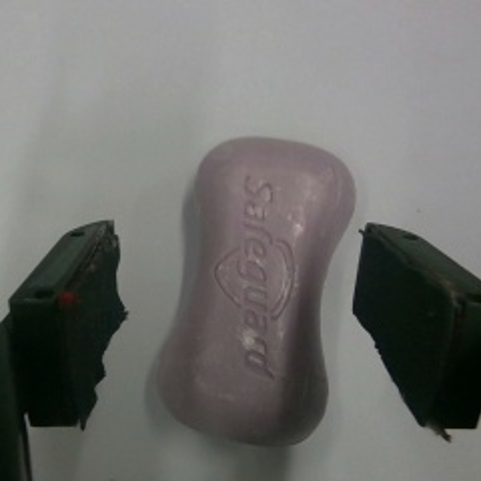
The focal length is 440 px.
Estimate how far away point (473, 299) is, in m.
0.071
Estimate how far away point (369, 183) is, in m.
0.157
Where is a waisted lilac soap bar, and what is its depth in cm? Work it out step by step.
Pixel: (241, 369)
Edges: (233, 438), (282, 140)
Size in pixels = sqrt((282 - 233)**2 + (438 - 140)**2) = 302 px
Actual size ~ 8.9 cm
Depth = focal length * actual size / size in pixels = 440 * 8.9 / 302 = 13.0 cm
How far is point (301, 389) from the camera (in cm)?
11.8
